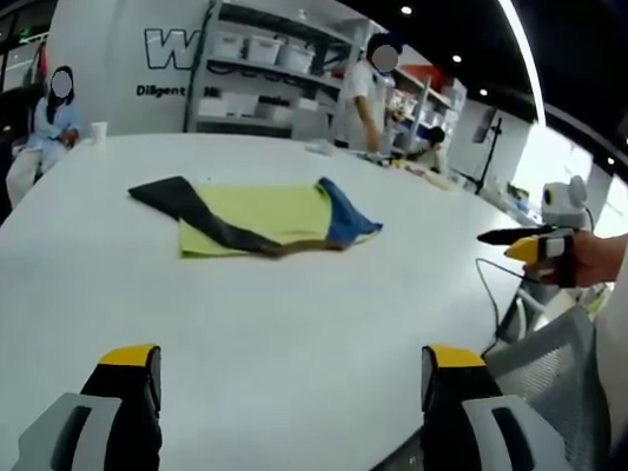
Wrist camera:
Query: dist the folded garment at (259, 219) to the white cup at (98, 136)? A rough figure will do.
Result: ~76 centimetres
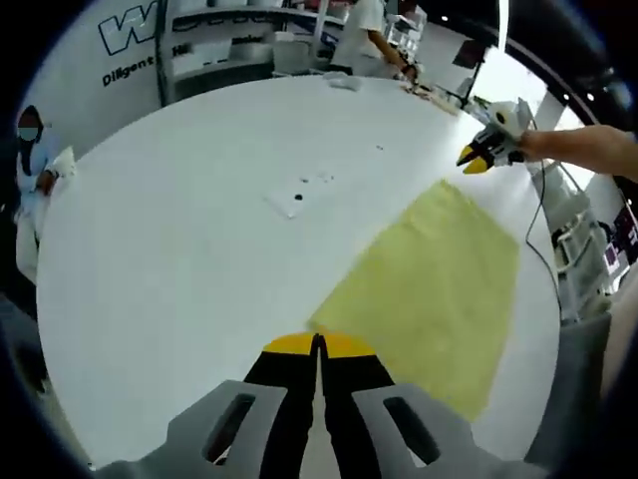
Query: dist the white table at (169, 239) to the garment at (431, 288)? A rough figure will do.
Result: ~30 centimetres
